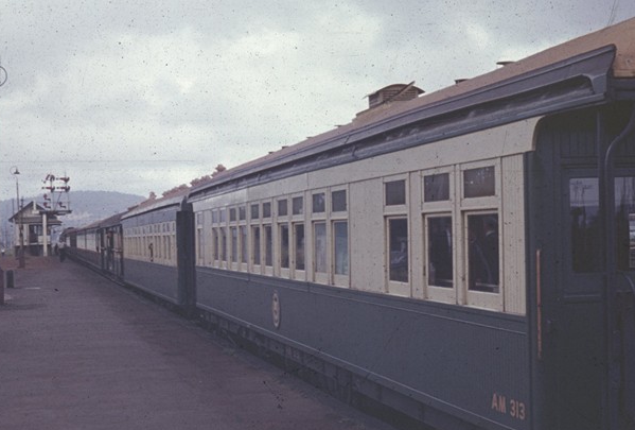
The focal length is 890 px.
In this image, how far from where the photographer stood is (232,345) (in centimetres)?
1563

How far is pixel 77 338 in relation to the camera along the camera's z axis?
16.7 meters

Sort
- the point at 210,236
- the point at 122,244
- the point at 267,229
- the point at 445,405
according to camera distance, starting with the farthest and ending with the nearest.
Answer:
the point at 122,244
the point at 210,236
the point at 267,229
the point at 445,405

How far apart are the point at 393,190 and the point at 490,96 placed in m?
1.91

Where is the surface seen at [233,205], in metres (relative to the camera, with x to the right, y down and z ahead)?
(-1.39, -0.16, 14.80)

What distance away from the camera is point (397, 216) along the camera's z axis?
7.78m

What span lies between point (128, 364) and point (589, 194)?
8874 millimetres

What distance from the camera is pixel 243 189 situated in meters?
14.0

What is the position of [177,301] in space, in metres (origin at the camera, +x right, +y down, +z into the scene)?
(-3.27, 2.01, 20.78)

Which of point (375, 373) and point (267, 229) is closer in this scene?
point (375, 373)

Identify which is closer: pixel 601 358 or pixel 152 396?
pixel 601 358

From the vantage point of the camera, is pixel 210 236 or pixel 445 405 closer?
pixel 445 405

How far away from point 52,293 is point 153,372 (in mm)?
20169

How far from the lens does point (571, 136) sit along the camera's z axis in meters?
5.64

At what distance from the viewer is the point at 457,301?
664 cm

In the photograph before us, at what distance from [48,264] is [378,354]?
61653mm

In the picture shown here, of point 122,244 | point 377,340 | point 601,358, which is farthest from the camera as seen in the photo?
point 122,244

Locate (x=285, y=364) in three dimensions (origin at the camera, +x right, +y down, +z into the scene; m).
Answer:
(-0.44, 2.08, 12.35)

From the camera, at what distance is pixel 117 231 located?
37.6m

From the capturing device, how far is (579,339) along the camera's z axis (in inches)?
219

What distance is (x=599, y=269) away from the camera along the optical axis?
5.66 m

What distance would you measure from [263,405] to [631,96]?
5843 mm

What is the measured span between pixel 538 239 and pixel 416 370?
217 cm
